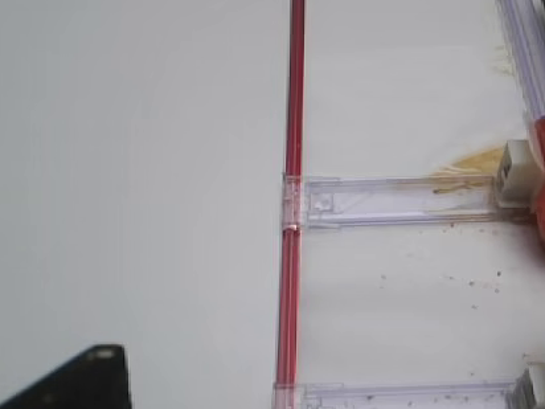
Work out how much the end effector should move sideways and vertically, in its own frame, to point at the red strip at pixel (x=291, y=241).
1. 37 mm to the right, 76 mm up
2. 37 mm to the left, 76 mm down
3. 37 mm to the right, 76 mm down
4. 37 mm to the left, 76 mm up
2. 37 mm to the left, 76 mm down
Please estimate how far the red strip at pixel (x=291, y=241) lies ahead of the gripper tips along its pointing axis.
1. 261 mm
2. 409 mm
1. 261 mm
